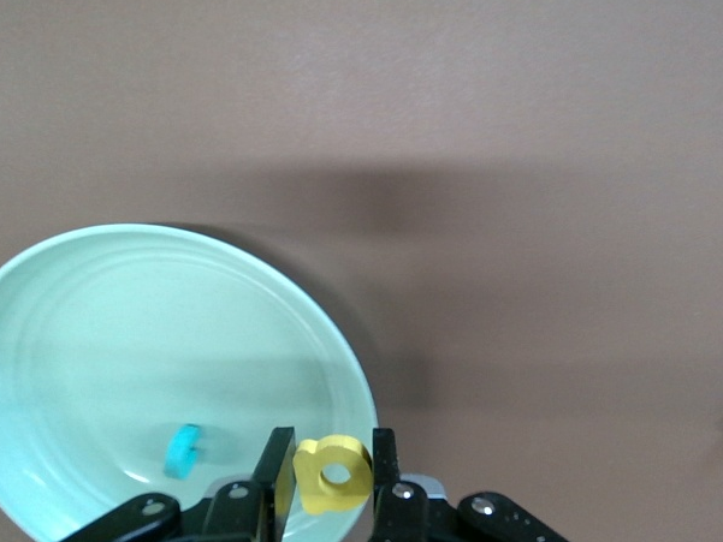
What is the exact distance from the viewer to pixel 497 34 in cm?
18.1

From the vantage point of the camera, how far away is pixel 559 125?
19.0 centimetres

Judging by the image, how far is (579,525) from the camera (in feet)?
0.81

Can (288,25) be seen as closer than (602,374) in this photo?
Yes

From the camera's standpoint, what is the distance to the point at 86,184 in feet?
0.68

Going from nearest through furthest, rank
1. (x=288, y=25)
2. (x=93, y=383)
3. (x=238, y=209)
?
(x=288, y=25)
(x=238, y=209)
(x=93, y=383)

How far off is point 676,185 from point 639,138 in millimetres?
26

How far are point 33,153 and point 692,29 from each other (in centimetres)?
27.4

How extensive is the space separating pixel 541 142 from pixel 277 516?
168 mm

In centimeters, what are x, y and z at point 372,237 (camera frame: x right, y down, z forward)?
(0.5, -1.5, 20.6)

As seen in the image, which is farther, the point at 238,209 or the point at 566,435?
the point at 566,435

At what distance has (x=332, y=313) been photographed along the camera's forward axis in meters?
0.22

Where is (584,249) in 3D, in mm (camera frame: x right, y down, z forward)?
(98, -9, 203)

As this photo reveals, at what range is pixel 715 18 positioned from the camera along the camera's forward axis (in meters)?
0.18

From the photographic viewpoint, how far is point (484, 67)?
185 mm

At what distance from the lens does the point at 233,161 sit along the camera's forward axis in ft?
0.66

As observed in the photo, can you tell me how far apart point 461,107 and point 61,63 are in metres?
0.17

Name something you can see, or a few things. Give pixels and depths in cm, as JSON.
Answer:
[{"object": "green plate", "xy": [94, 346], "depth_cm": 22.3}]
